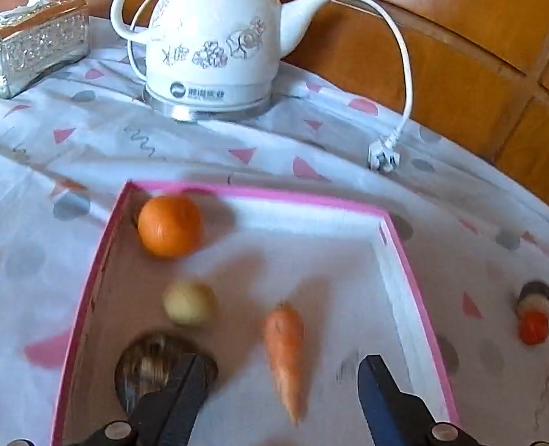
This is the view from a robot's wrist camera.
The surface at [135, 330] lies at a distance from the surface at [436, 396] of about 16.8 centimeters.
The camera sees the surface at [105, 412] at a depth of 13.8 centimeters.
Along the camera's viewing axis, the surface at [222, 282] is 21.1 centimeters out.
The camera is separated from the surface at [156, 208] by 19.8 centimeters.
